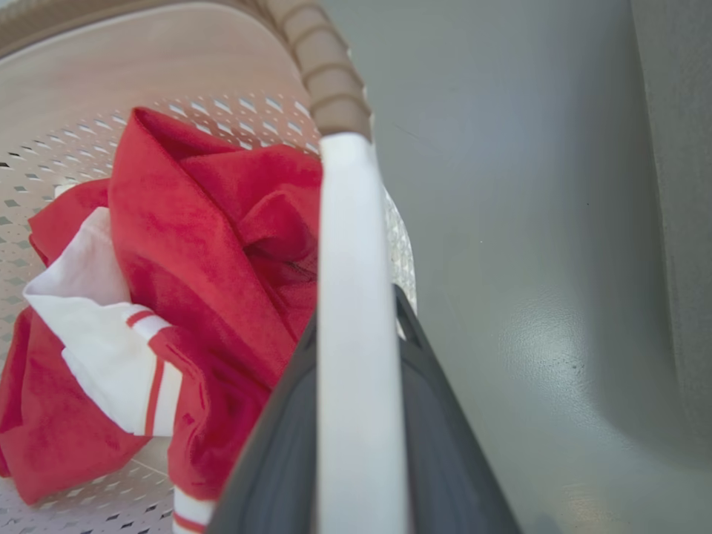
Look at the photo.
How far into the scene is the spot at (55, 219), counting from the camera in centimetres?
19.8
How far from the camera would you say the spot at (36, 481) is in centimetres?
18.3
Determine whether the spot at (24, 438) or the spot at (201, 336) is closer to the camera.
spot at (201, 336)
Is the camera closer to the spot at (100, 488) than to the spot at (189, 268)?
No
